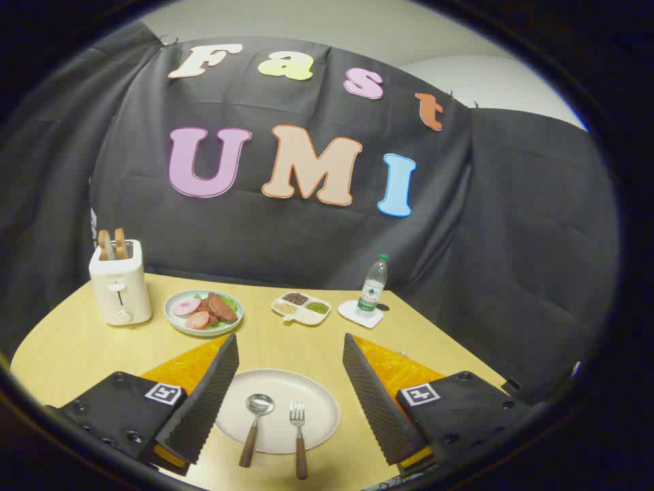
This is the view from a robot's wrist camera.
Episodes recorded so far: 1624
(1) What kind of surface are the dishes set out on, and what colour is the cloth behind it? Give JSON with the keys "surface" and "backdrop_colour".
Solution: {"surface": "light wooden table", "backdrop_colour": "black"}
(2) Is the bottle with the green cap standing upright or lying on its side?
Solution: Standing upright
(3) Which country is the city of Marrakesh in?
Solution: Marrakesh is in Morocco.
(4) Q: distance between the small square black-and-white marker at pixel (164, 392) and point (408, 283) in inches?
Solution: The straight-line distance between the small square black-and-white marker at pixel (164, 392) and point (408, 283) is 46.3 in.
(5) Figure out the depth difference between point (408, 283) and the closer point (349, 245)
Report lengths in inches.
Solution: The depth of point (408, 283) exceeds that of point (349, 245) by 6.1 in.
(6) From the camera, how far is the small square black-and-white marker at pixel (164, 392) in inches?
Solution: The distance from the camera to the small square black-and-white marker at pixel (164, 392) is 1.9 in.
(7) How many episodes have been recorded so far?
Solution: 1624 episodes
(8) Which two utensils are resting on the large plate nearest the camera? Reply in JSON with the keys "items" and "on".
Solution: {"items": ["spoon", "fork"], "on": "plate"}
